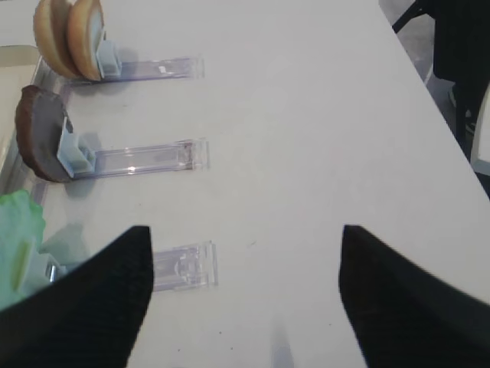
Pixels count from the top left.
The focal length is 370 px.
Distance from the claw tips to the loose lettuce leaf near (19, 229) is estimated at 234 mm.
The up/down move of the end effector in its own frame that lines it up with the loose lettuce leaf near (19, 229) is 75 mm down.
